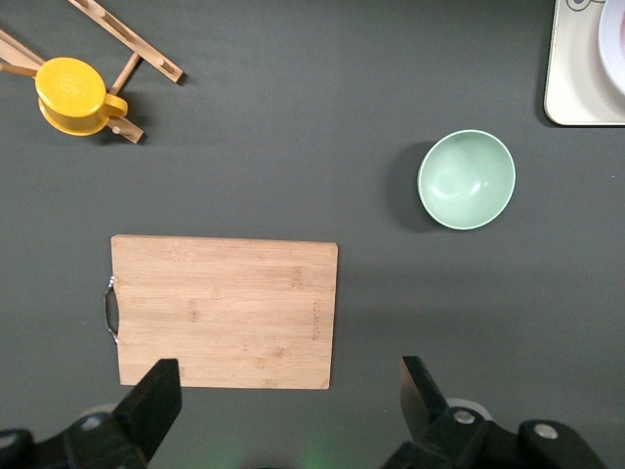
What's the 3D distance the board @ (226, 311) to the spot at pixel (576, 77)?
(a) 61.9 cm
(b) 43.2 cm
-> (a) 61.9 cm
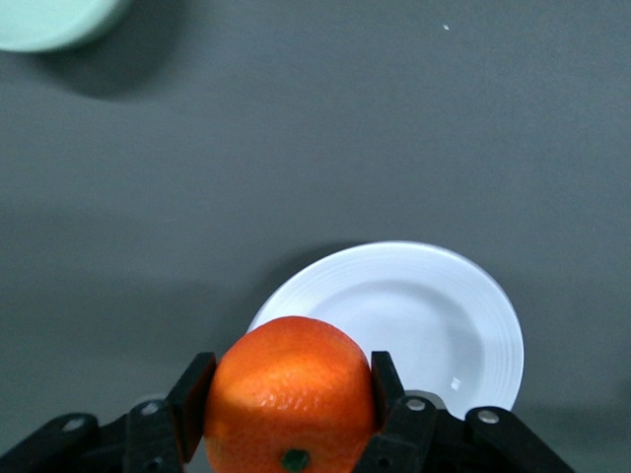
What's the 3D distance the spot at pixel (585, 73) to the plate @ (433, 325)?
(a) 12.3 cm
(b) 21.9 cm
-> (b) 21.9 cm
